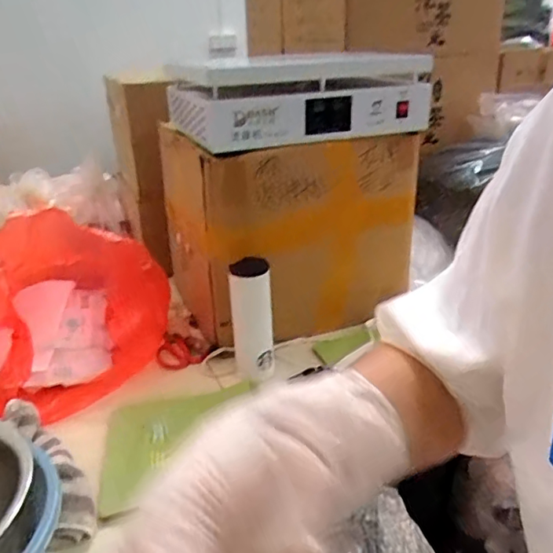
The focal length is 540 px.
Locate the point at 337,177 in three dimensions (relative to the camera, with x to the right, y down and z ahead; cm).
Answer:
(11.0, -17.8, 97.1)

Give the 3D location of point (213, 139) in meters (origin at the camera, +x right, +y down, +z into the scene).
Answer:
(-0.102, -0.222, 0.872)

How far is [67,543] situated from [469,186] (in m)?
1.18

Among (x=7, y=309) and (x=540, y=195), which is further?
(x=7, y=309)

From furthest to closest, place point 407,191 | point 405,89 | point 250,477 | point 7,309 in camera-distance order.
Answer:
point 407,191
point 405,89
point 7,309
point 250,477

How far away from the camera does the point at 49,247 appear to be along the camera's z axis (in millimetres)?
1019

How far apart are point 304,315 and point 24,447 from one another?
56.5cm

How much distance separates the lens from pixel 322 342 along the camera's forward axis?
3.529ft

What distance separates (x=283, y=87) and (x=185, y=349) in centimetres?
51.5

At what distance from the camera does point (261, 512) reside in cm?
17.8

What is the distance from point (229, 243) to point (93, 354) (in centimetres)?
35.5

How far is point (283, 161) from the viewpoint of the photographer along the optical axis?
0.90 metres

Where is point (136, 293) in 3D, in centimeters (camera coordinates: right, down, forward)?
(-26.8, 3.2, 103.0)

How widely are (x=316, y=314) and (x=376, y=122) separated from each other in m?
0.38

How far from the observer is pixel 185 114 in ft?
3.16

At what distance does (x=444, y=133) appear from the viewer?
5.190 feet

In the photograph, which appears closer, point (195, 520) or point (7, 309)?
point (195, 520)

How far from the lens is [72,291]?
3.734ft

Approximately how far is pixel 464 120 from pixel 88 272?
1153 mm

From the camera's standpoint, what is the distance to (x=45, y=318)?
1159 mm

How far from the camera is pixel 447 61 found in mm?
1513

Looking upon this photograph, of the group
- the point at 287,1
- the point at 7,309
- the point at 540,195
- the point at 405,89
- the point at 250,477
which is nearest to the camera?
the point at 250,477

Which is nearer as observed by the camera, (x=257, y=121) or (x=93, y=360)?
(x=257, y=121)
